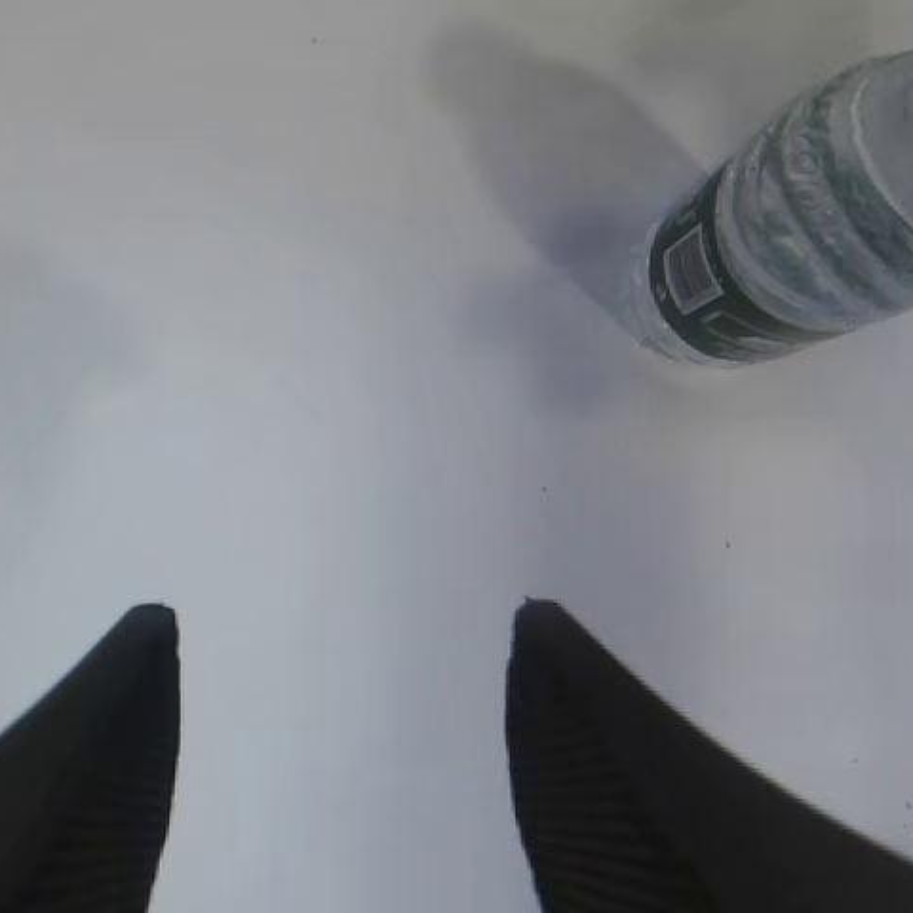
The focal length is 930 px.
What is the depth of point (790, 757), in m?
0.313
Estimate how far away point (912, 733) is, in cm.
31.4
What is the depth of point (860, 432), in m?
0.324
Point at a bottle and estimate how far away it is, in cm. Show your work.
Pixel: (801, 246)
Edges: (763, 132), (839, 333)
Span in pixels = sqrt((839 - 763)^2 + (333 - 132)^2) = 215 px
Actual span ≈ 5.5 cm
Depth = focal length * actual span / span in pixels = 930 * 5.5 / 215 = 23.8 cm
